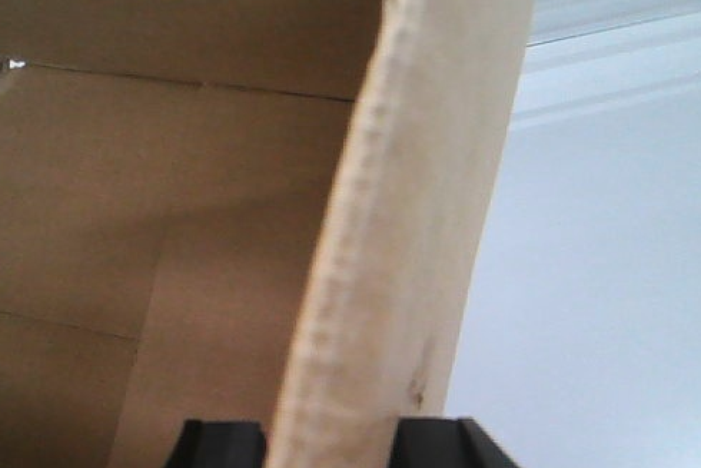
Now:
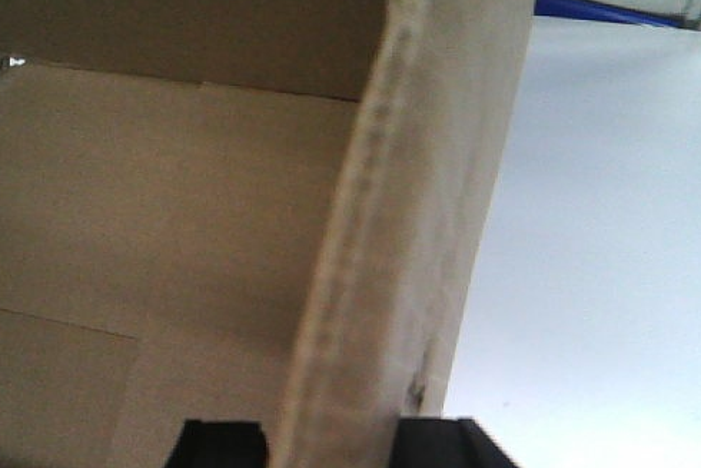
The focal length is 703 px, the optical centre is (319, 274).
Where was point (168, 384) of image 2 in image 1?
[175, 388]
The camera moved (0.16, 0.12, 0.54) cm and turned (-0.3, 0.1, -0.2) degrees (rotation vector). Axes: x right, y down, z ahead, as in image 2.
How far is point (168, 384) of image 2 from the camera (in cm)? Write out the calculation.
Same point in image 1: (175, 388)
Lens distortion: small
Without the rotation = (175, 388) rotated by (0.3, -0.1, 0.2) degrees = (173, 384)
Shift in x = 173 - 168 = 5 px, too small to triangulate
Depth ~ 33.5 cm
